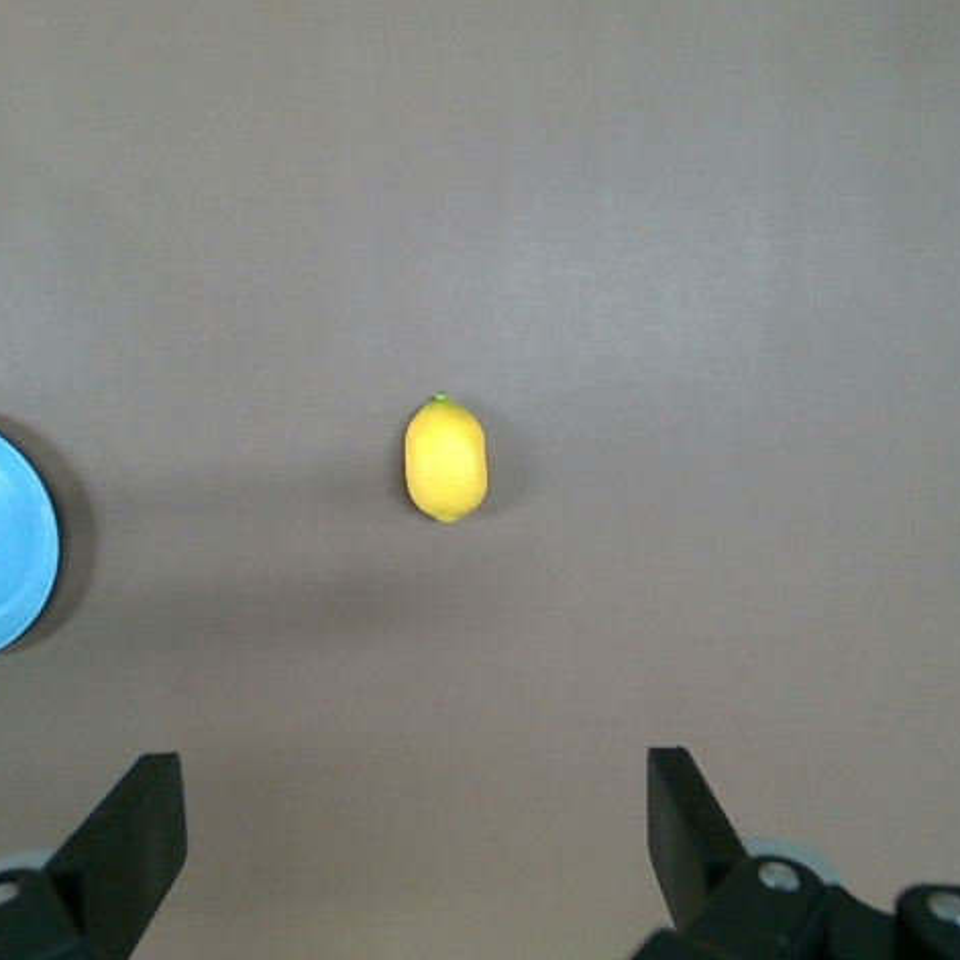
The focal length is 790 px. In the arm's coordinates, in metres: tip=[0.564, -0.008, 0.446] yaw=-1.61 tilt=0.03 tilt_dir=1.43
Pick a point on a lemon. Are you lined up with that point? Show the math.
Lemon: pixel (445, 435)
Spot straight below the gripper: (466, 496)
Offset right in the image: about -0.015 m
Offset up in the image: about 0.042 m
Image right, in the arm's axes = (cos(yaw), sin(yaw)) = (cos(-1.61), sin(-1.61)) = (-0.039, -0.999)
Image up, in the arm's axes = (-sin(yaw), cos(yaw)) = (0.999, -0.039)
Move = offset right * image right + offset up * image up = -0.015 * (-0.039, -0.999) + 0.042 * (0.999, -0.039) = (0.043, 0.013) m
Goal = tip + move = (0.564, -0.008) + (0.043, 0.013) = (0.607, 0.005) m
Distance to move = sqrt(0.043^2 + 0.013^2) = 0.045 m
Lined up (within 0.02 m)? 0.045 >= 0.02, so no
